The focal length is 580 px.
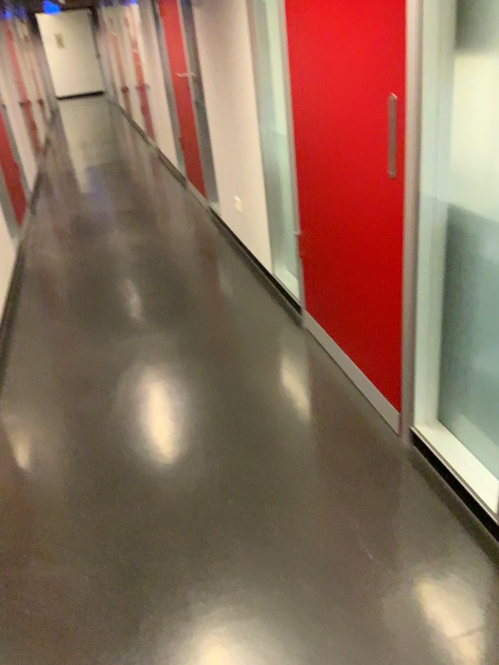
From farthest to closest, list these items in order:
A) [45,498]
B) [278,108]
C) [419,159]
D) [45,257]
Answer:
[45,257], [278,108], [45,498], [419,159]

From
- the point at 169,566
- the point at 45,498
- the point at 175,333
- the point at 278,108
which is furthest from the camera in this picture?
the point at 175,333

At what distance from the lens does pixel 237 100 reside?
3223 millimetres

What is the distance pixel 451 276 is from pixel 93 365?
5.74ft

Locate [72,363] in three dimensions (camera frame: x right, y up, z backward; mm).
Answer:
(-864, -150, -2833)

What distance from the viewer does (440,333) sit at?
1.82 m

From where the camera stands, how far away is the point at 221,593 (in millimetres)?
1593

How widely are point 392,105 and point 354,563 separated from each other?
4.25 feet

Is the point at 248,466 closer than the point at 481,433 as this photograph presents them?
No

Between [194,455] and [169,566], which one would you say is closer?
[169,566]

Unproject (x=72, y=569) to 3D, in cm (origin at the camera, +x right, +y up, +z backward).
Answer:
(-52, -69, -172)

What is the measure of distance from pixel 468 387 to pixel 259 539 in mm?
783

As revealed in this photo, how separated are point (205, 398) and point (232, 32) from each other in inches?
77.5

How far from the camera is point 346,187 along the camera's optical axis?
81.6 inches

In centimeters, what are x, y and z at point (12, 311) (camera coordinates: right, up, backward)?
(-131, 12, -320)

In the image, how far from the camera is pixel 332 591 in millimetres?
1564

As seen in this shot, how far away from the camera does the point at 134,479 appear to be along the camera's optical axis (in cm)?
204

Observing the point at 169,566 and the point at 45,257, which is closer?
the point at 169,566

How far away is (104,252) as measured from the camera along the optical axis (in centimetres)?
427

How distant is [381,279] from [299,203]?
0.75 meters

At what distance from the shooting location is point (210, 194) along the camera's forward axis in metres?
4.81

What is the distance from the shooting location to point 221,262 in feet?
12.6

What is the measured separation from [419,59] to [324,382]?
53.1 inches
